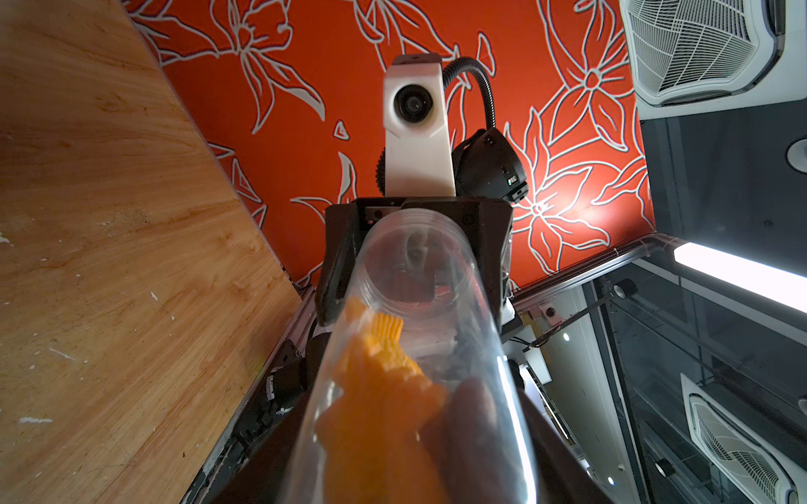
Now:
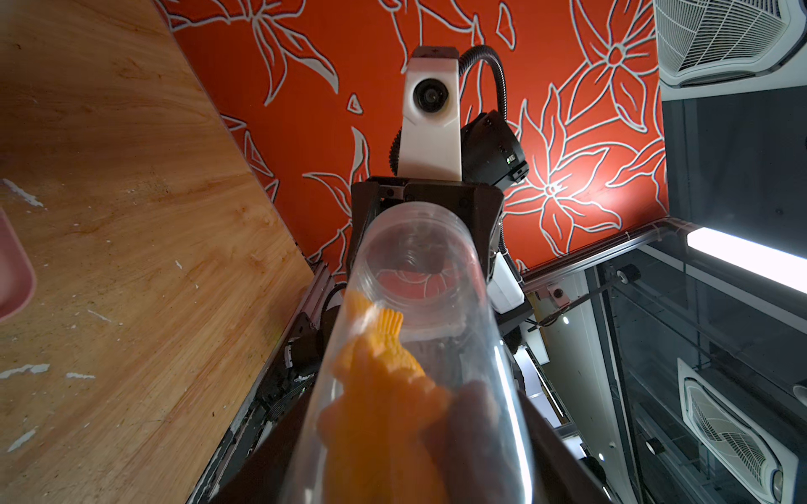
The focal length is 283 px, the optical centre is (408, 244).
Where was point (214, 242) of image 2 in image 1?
[195, 271]
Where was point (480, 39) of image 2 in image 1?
hidden
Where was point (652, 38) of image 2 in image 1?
[626, 63]
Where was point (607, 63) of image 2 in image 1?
[584, 87]
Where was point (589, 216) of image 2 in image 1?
[577, 234]
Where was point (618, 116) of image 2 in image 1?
[599, 136]
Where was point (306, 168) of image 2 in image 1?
[294, 193]
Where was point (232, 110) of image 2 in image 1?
[219, 139]
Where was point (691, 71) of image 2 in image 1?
[671, 91]
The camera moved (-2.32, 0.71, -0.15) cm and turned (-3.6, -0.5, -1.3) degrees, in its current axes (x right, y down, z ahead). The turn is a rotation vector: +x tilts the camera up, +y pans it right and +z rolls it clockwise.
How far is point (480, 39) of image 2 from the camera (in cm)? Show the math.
Match in image 1: hidden, so can't triangulate
Depth by eye: about 62.3 cm
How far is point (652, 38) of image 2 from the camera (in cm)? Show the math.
Match in image 1: (626, 63)
Lens distortion: small, but non-square pixels can throw off triangulation
Depth by eye: about 63.1 cm
